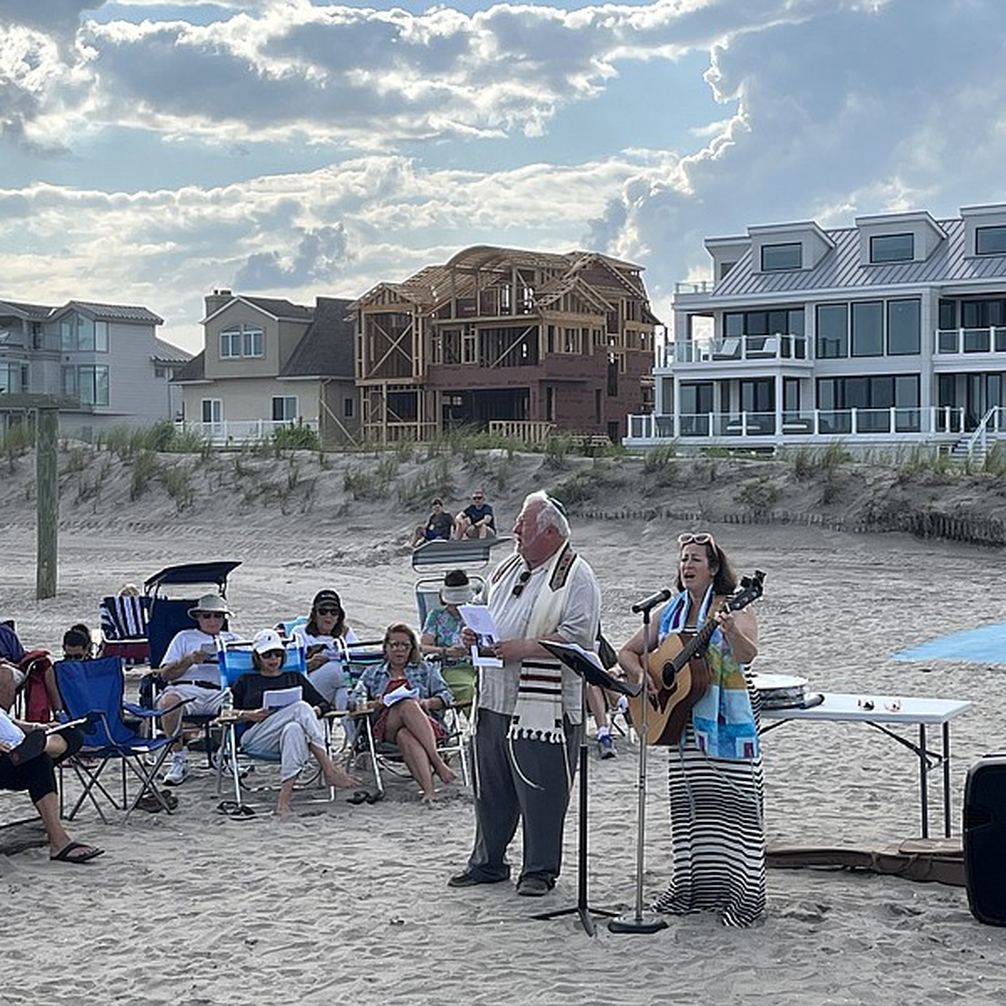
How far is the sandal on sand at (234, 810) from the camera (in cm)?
899.2
